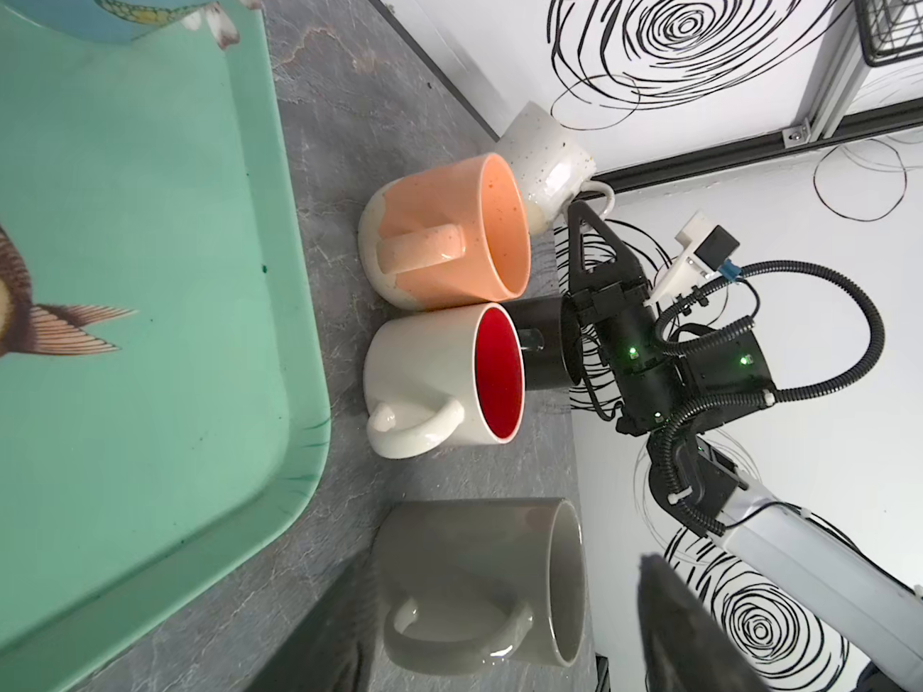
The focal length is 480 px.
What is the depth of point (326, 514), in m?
0.260
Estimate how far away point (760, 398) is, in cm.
40.6
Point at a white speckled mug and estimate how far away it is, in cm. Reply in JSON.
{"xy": [549, 161], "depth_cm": 41.2}
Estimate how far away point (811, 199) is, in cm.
73.3
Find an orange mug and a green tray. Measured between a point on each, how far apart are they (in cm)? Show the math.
Orange mug: at (445, 253), depth ≈ 24.9 cm
Green tray: at (57, 495), depth ≈ 15.0 cm
Difference in the image plane ≈ 13.7 cm
Depth difference = 24.9 - 15.0 = 9.9 cm
Total distance = sqrt(difference in the image plane^2 + depth difference^2) = sqrt(13.7^2 + 9.9^2) = 16.9 cm
